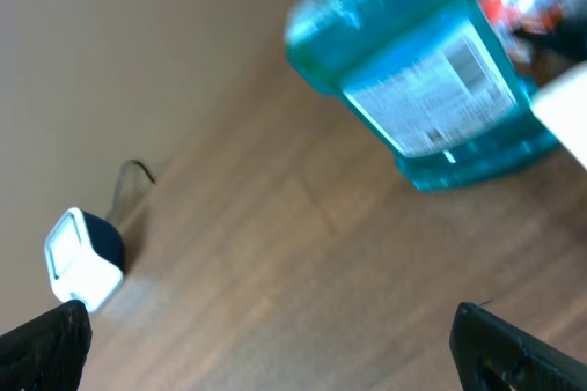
(1) Say the move that gets the fingers lined up with the blue mouthwash bottle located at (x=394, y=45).
Solution: 4.9cm to the right, 5.9cm up
(2) Along the approach axis only, how far from the fingertips to the blue mouthwash bottle?
Solution: 8.9cm
